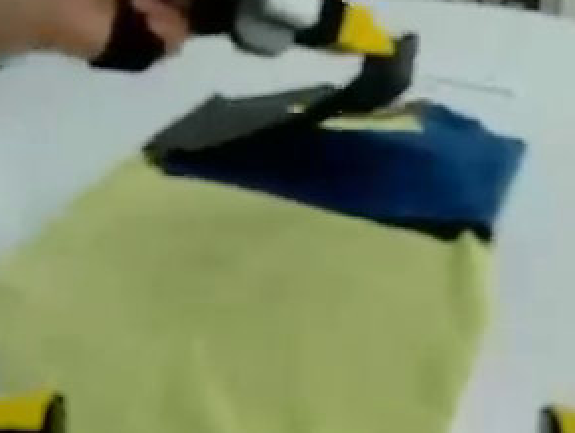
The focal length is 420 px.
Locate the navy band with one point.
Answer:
[378,167]

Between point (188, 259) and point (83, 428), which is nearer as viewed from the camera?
point (83, 428)

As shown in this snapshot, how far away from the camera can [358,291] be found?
236 mm

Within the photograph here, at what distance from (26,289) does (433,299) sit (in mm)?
293

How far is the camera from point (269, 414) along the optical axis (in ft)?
0.60

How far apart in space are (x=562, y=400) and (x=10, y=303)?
367 millimetres

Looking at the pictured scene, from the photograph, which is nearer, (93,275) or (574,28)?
(93,275)

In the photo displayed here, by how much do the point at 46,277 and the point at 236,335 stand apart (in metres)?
0.17

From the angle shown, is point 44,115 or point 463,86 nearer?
point 463,86

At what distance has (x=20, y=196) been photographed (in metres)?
0.41

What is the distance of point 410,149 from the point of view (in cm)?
34.4

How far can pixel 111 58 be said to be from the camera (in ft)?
0.61

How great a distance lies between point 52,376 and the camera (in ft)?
0.70

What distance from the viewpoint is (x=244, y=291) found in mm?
250

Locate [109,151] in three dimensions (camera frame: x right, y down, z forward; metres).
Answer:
(-0.209, -0.076, 0.454)

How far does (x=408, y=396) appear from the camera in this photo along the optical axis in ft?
0.59

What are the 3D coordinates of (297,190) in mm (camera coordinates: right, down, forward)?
(8, -20, 322)
